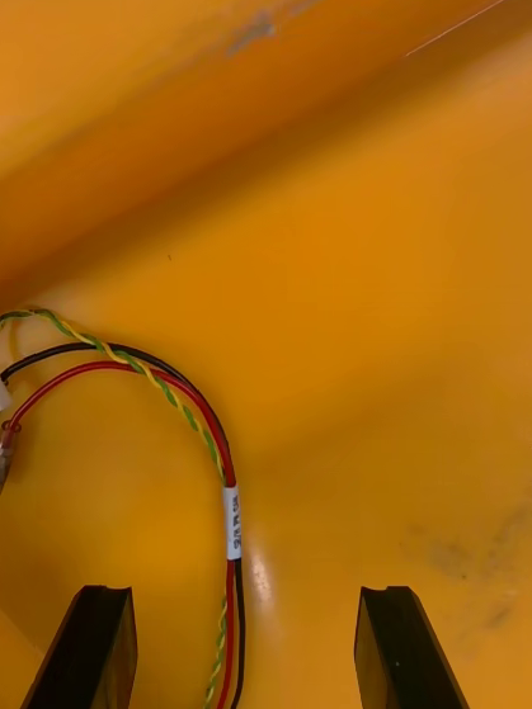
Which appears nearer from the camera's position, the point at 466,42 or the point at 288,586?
the point at 466,42

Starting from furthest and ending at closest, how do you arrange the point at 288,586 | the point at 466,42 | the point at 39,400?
the point at 288,586 > the point at 39,400 > the point at 466,42

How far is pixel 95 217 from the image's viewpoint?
0.330ft

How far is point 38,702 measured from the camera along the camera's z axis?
0.07 meters

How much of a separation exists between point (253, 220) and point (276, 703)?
6.10 inches

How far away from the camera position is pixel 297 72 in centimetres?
7.2

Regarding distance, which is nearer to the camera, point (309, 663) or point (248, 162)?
point (248, 162)

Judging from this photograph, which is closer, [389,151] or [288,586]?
[389,151]

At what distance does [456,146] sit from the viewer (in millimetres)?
113

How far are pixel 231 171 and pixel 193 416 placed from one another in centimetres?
5.9

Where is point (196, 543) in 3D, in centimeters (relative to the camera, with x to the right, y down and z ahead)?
(-2.0, 5.5, 14.4)

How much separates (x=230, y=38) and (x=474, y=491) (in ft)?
0.42

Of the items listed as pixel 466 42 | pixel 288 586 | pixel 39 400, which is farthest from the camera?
pixel 288 586

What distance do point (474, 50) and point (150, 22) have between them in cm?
8.7

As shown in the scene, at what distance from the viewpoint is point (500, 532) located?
0.474 feet

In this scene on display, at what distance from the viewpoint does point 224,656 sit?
0.16 meters

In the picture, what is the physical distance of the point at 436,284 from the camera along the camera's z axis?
122 millimetres

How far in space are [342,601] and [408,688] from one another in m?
0.07

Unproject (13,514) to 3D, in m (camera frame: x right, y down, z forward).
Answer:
(-0.072, 0.046, 0.139)

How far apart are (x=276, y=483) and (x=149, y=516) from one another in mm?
38

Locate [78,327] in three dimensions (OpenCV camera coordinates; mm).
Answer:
(-47, -7, 123)

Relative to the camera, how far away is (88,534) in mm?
142

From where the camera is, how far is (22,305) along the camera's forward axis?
121 mm
